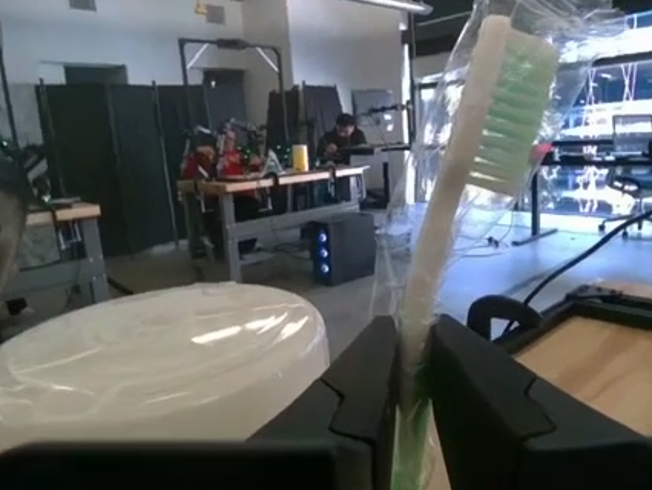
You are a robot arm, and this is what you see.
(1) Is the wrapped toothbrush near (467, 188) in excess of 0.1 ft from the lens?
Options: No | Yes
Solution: Yes
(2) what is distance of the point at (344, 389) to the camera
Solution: 0.2 ft.
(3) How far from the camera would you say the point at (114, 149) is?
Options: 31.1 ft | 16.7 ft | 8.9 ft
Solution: 16.7 ft
